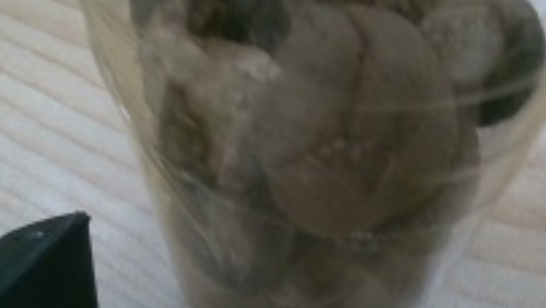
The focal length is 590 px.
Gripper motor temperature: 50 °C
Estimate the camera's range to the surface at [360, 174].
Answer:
~65 millimeters
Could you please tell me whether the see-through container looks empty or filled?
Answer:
It looks filled with lumpy, brownish-grey pieces.
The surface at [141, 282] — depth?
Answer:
~125 millimeters
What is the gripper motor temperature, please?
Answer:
It is 50 °C.
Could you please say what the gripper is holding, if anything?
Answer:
The gripper does not appear to be holding anything, as the dark piece at the lower left is apart from the container.
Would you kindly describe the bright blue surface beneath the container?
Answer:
The surface is not bright blue; it is pale with a streaky, wood-like grain.
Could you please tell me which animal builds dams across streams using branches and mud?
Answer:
Beavers build dams across streams using branches and mud.
